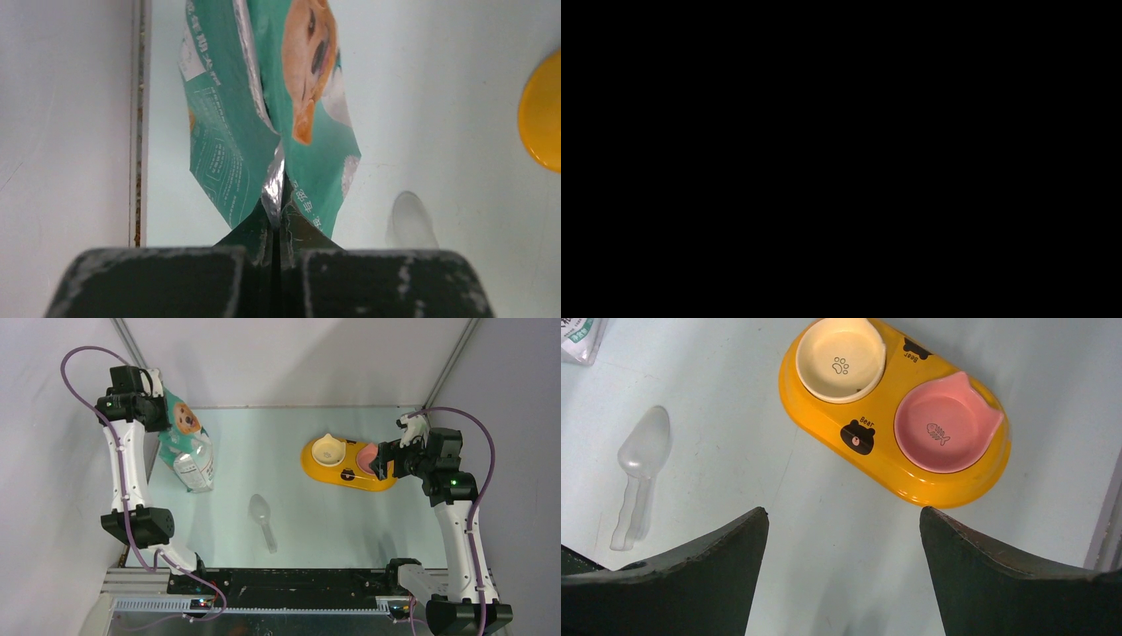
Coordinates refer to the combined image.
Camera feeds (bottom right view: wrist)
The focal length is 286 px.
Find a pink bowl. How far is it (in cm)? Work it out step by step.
Location: (945, 424)
Edges: (912, 390), (977, 460)
Span in the image = sqrt((977 - 912)^2 + (460 - 390)^2) = 96 px
Physical span: about 12.7 cm
Distance = focal length * physical span / span in the image = 286 * 12.7 / 96 = 37.8 cm
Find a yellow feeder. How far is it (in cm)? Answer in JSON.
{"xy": [945, 489], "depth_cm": 37.9}
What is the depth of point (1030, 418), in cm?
41.3
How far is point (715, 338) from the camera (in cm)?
48.6
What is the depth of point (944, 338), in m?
0.445
